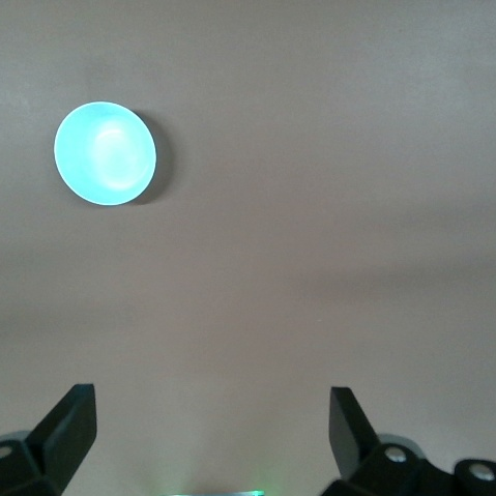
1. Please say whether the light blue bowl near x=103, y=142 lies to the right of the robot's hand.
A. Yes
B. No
B
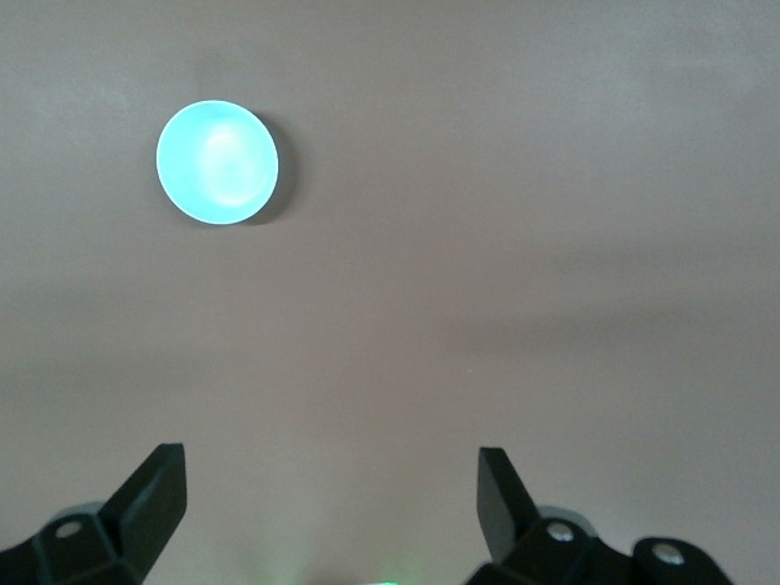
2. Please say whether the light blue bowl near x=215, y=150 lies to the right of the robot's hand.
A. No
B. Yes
A
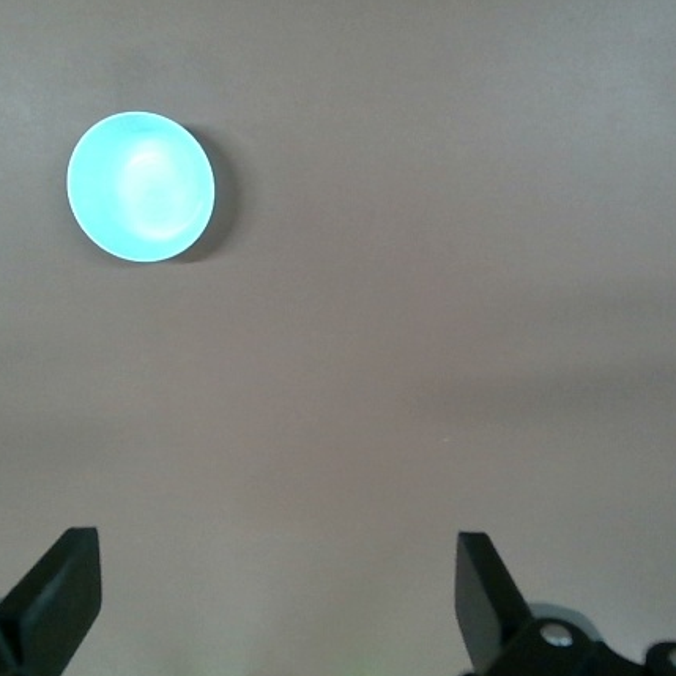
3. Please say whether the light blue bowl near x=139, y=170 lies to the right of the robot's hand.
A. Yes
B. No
B
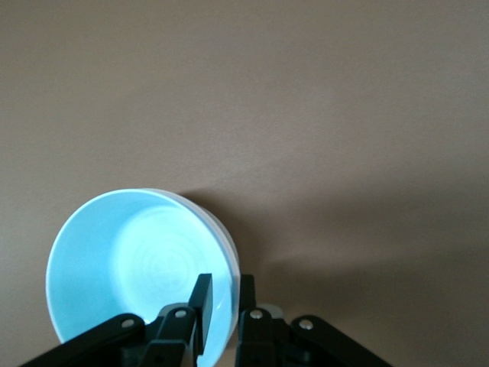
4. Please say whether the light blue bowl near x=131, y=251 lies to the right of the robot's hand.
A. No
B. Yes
A
